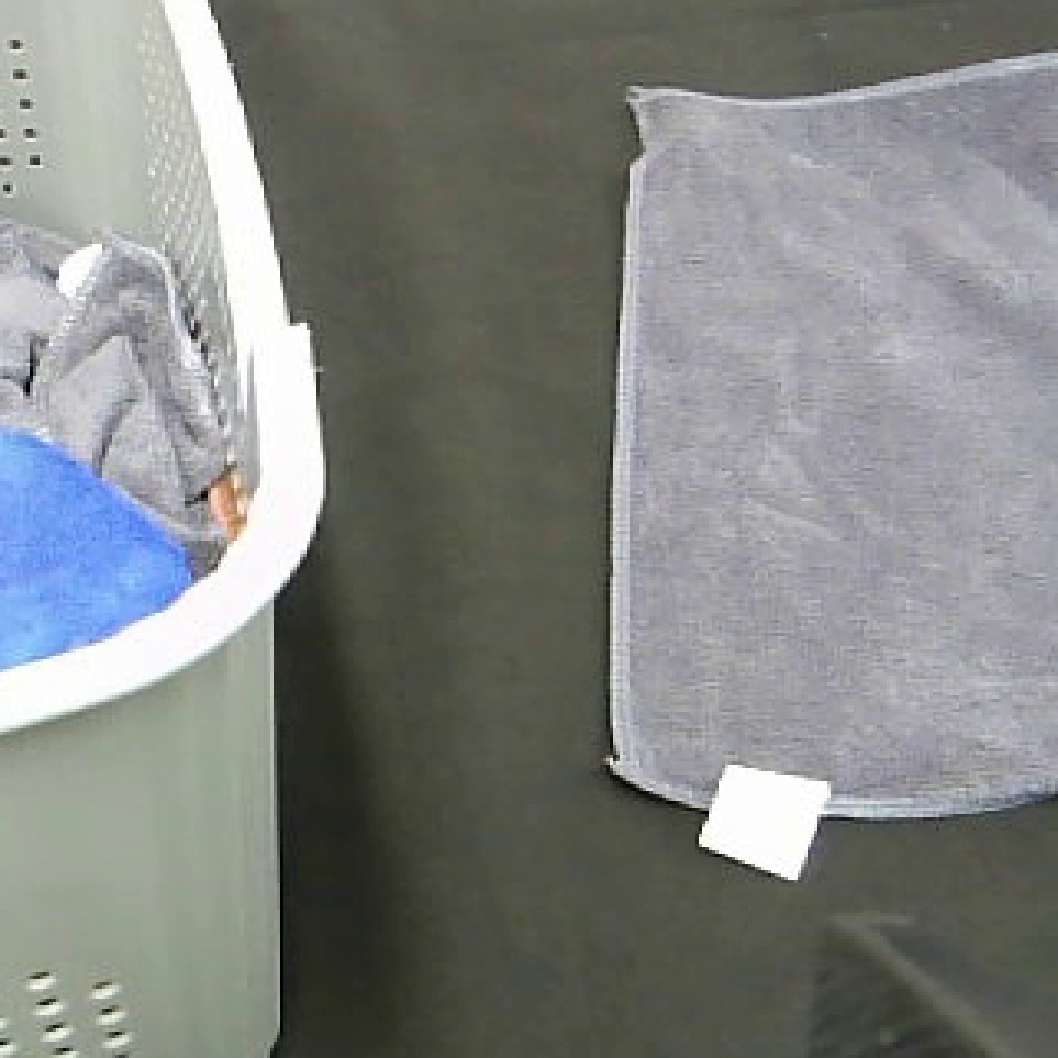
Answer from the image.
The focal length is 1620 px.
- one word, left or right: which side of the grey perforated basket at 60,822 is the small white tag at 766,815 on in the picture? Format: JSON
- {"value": "right"}
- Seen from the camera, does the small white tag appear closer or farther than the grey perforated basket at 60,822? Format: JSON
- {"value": "farther"}
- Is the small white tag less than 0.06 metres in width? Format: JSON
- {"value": true}
